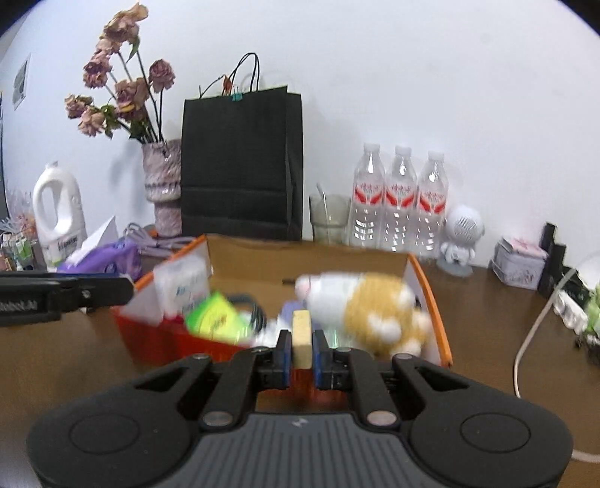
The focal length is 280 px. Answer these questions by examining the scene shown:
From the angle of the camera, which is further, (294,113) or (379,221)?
(379,221)

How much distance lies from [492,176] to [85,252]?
0.76 metres

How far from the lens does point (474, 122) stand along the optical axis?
42.3cm

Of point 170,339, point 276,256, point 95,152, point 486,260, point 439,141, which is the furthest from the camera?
point 95,152

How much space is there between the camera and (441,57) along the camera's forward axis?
0.38 meters

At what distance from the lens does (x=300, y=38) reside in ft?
1.48

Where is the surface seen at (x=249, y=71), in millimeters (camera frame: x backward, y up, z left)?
(-514, 457, 119)

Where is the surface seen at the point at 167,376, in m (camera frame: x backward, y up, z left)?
(-0.074, -0.033, 0.041)

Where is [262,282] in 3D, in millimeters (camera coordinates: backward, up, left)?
(-446, -21, 64)

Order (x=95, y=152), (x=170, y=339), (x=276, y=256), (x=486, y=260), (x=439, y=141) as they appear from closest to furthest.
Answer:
(x=170, y=339) → (x=276, y=256) → (x=439, y=141) → (x=486, y=260) → (x=95, y=152)

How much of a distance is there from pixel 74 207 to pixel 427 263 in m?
0.75

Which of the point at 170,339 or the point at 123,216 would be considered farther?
the point at 123,216

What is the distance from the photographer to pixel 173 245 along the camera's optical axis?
572 millimetres

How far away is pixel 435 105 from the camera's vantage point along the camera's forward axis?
0.44 meters

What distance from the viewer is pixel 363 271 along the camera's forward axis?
40.8 cm

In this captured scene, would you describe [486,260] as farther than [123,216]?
No

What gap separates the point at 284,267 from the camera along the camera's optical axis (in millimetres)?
433

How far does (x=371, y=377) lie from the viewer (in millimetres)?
77

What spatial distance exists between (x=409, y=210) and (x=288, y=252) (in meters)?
0.26

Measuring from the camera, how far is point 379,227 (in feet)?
1.78

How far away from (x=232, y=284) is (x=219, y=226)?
0.599 ft

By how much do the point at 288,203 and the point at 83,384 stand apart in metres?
0.45

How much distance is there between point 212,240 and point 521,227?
634 millimetres
